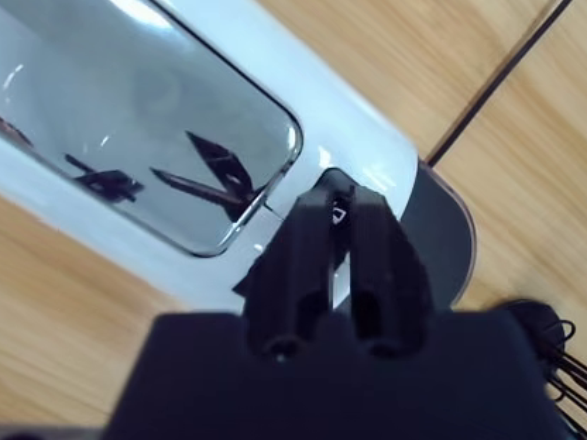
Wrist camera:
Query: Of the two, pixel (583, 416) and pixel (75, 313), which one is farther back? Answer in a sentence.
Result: Checking pixel (583, 416) against pixel (75, 313), the farther from the camera turns out to be pixel (583, 416).
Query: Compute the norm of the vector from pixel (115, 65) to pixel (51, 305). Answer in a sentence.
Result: In the real scene, pixel (115, 65) and pixel (51, 305) are separated by 28.5 centimeters, point to point.
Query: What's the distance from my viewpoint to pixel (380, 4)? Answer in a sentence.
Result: The camera sees pixel (380, 4) at a depth of 32.0 centimeters.
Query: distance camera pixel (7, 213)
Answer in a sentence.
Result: The range from the camera to pixel (7, 213) is 32.3 centimeters.
